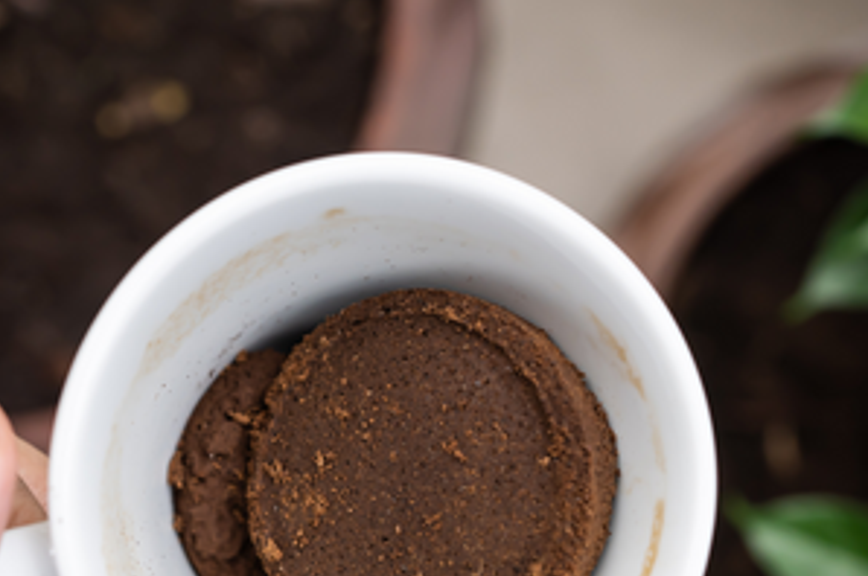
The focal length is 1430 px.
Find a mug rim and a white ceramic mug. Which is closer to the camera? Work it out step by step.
Mug rim: at (342, 181), depth ≈ 18.3 cm
White ceramic mug: at (278, 301), depth ≈ 20.4 cm
Depths: 18.3 < 20.4
Closer: mug rim
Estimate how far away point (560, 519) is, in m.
0.197
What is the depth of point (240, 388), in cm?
20.8
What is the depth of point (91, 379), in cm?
18.0
